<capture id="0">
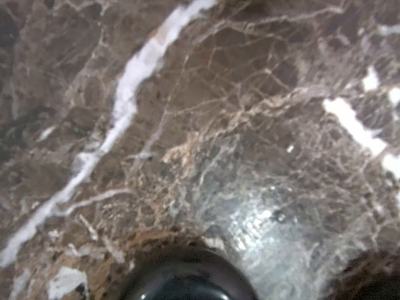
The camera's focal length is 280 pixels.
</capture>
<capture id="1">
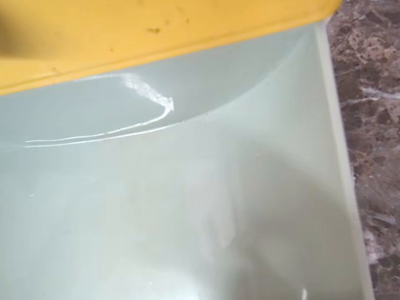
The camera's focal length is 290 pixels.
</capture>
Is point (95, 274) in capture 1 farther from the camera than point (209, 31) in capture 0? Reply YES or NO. YES
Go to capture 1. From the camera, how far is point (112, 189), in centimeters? about 17.4 centimetres
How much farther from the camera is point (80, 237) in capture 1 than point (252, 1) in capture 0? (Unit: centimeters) 7.6 centimetres
